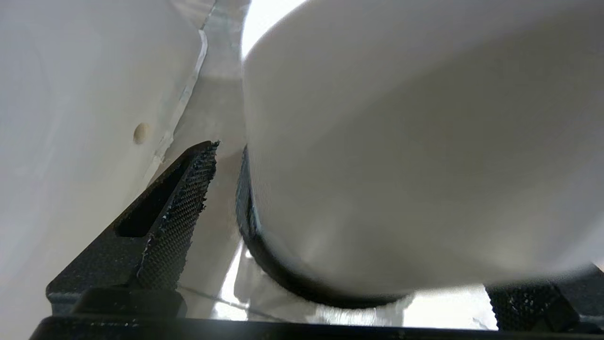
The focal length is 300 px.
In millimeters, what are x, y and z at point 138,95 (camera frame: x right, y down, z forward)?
(-103, -46, 191)

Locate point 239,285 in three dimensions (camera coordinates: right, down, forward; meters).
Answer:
(-0.043, 0.080, 0.208)

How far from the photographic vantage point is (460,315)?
0.740 ft

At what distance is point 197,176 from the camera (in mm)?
104

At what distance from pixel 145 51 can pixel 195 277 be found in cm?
14.9

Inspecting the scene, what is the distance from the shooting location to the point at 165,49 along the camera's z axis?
0.675 feet

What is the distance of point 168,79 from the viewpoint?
0.704ft

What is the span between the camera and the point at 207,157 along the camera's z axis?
4.40 inches

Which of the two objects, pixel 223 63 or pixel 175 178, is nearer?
pixel 175 178

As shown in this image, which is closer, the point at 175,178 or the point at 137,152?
the point at 175,178

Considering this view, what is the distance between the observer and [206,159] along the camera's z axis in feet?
0.364

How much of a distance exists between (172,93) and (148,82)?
2.8 centimetres

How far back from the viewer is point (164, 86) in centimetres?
21.3

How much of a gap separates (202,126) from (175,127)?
0.78 inches

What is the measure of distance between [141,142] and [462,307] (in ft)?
0.861

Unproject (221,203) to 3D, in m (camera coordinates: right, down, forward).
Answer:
(-0.060, 0.026, 0.225)

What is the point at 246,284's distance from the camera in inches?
8.21

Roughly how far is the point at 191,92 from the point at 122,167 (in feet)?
0.275

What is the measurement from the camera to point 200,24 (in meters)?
0.261

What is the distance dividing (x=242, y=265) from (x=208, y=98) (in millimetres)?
134
